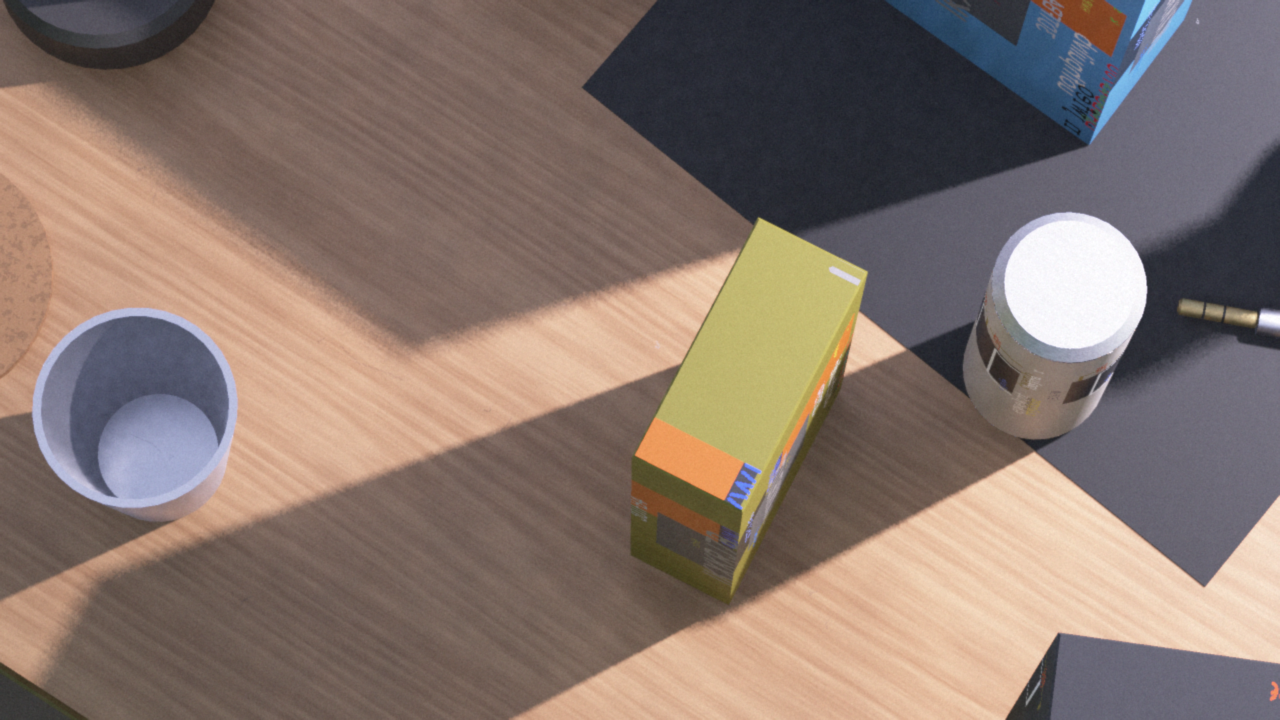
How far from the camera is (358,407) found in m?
1.58

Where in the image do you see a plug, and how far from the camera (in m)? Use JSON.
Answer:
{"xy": [1234, 316], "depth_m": 1.584}

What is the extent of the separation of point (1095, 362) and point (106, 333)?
0.35m

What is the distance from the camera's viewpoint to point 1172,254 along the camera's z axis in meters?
1.60

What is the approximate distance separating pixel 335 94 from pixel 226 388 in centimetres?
15.6

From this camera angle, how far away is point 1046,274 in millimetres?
1458

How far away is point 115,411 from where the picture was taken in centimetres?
157.8

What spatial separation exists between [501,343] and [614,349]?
0.04m

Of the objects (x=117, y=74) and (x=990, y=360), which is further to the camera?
(x=117, y=74)

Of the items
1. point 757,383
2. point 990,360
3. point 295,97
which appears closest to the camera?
point 757,383

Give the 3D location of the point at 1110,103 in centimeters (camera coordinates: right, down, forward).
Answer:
(17.3, -9.5, 157.2)

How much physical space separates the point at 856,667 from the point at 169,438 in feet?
0.88

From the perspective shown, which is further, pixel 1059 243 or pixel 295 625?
pixel 295 625

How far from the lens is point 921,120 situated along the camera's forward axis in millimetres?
1610

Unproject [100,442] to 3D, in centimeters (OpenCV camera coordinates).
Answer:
(-19.9, 3.1, 157.7)

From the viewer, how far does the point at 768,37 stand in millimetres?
1617

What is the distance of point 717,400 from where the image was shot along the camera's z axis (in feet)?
4.60

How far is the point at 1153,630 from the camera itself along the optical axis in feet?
5.14

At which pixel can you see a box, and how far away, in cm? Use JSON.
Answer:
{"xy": [743, 410], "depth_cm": 140.2}
